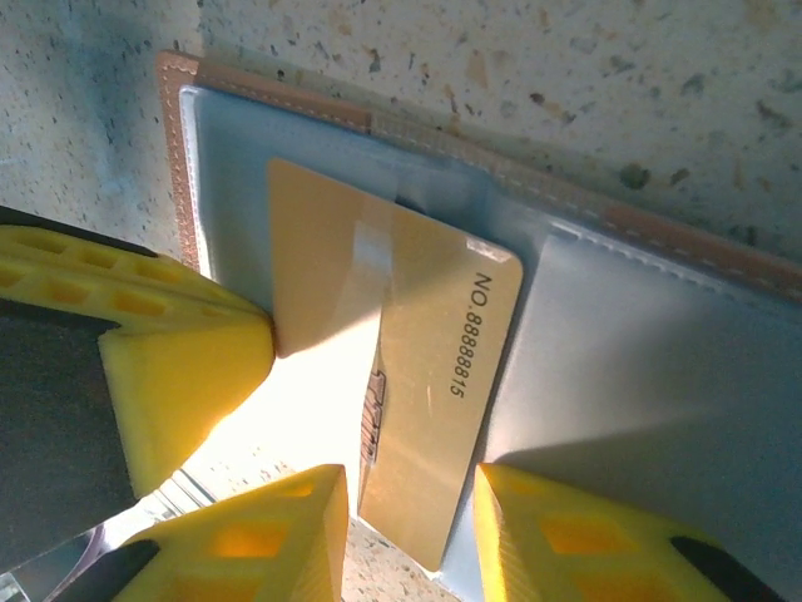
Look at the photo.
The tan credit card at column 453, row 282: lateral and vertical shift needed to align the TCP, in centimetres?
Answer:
right: 0.7 cm; up: 3.8 cm
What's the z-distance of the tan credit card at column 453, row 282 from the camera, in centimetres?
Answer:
approximately 8.5 cm
